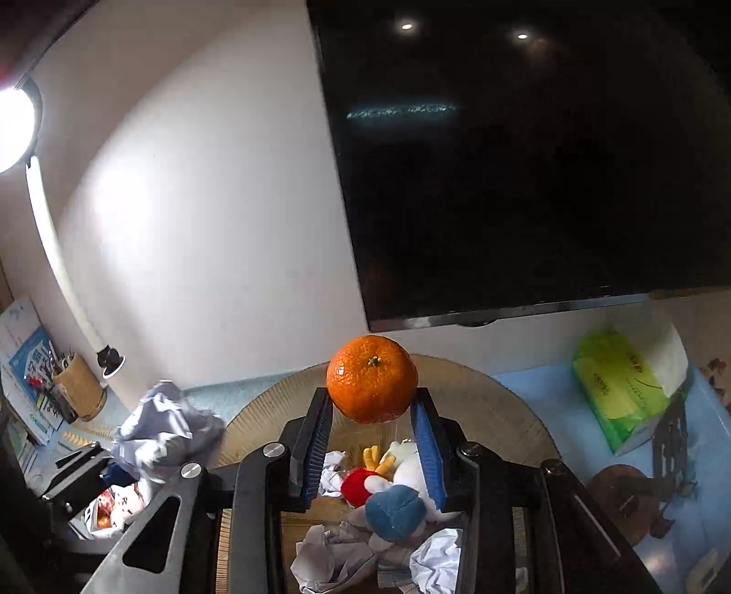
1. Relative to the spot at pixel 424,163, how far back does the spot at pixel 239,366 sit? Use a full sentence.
The distance from the camera to the spot at pixel 239,366 exceeds that to the spot at pixel 424,163 by 21.3 cm.
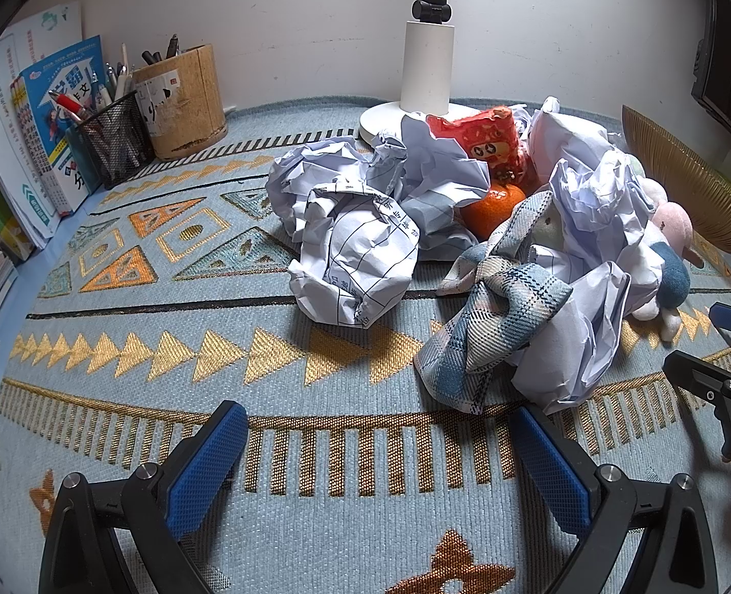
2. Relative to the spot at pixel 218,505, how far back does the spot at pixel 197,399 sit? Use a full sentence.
The distance from the camera to the spot at pixel 197,399 exceeds that to the spot at pixel 218,505 by 2.8 cm.
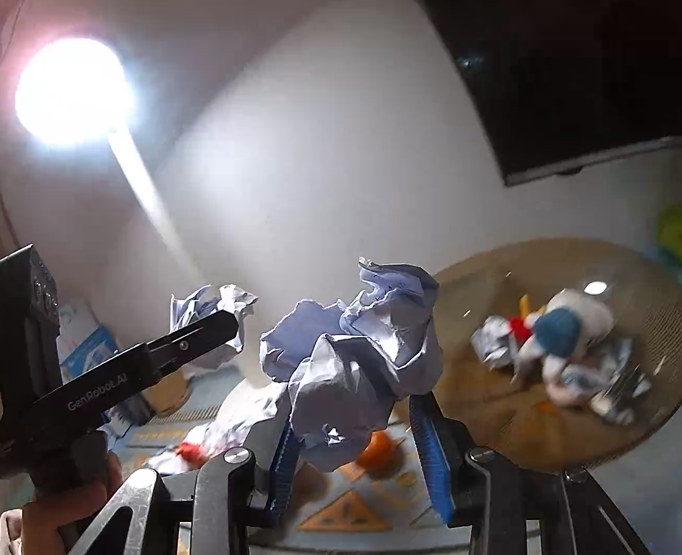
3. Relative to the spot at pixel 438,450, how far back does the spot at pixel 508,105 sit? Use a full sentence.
The distance from the camera to the spot at pixel 508,105 exceeds that to the spot at pixel 438,450 by 14.5 cm.
